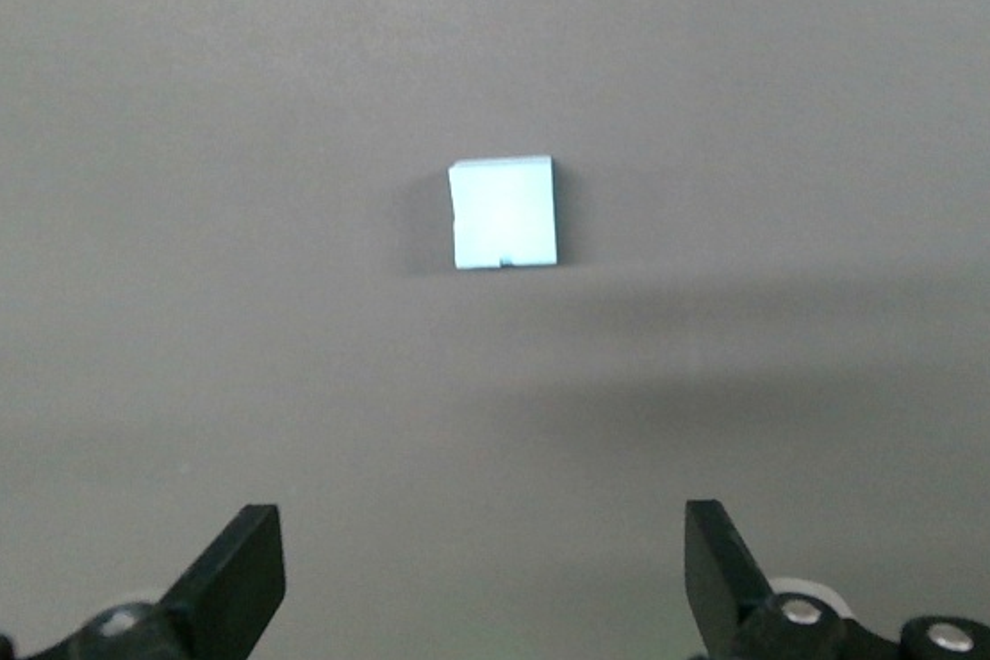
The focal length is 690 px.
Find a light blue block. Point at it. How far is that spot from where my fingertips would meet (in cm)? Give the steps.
Where the fingertips would meet: at (486, 547), depth ≈ 16.4 cm
Light blue block: at (502, 197), depth ≈ 40.0 cm
Ahead = object depth − fingertip depth = 40.0 − 16.4 = 23.6 cm
Right of the fingertips ≈ -0.6 cm
Down from the fingertips ≈ -11.3 cm
Distance = √(ahead² + right² + down²) = √(23.6² + (-0.6)² + (-11.3)²) = 26.2 cm
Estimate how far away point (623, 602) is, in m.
0.530
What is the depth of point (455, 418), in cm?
49.7
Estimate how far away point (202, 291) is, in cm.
47.8
